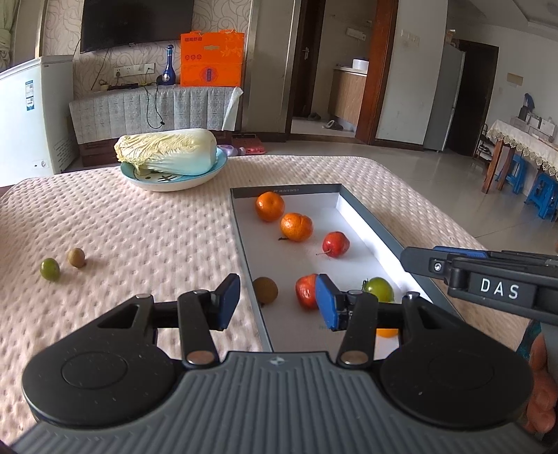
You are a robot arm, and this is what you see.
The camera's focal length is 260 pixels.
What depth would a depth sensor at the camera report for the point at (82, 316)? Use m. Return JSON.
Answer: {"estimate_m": 0.19}
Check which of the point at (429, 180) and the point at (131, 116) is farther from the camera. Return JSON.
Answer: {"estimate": "point at (429, 180)"}
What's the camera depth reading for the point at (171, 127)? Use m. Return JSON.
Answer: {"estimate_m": 1.57}
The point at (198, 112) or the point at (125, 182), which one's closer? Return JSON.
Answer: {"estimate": "point at (125, 182)"}
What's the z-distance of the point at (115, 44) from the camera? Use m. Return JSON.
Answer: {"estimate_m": 1.34}
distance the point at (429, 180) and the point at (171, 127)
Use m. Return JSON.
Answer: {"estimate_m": 2.18}
